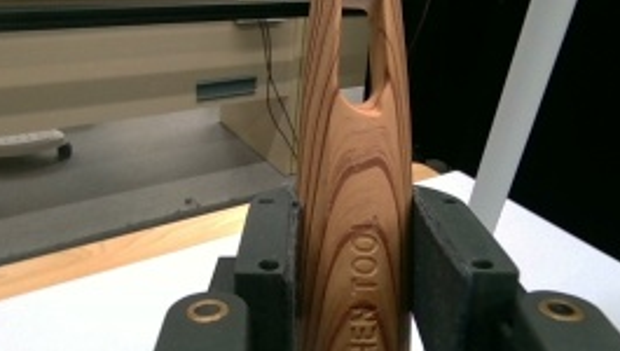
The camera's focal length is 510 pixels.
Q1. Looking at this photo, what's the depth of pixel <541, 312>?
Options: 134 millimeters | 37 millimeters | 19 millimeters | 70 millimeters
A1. 70 millimeters

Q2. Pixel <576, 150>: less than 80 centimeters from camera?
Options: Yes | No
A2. No

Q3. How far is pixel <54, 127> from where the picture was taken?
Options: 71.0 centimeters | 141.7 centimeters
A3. 141.7 centimeters

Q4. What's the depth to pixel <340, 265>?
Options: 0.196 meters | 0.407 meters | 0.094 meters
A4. 0.094 meters

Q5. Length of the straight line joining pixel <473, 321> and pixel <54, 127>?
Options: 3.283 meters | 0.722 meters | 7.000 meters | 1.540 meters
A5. 1.540 meters

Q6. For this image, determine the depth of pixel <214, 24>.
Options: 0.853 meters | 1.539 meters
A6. 1.539 meters

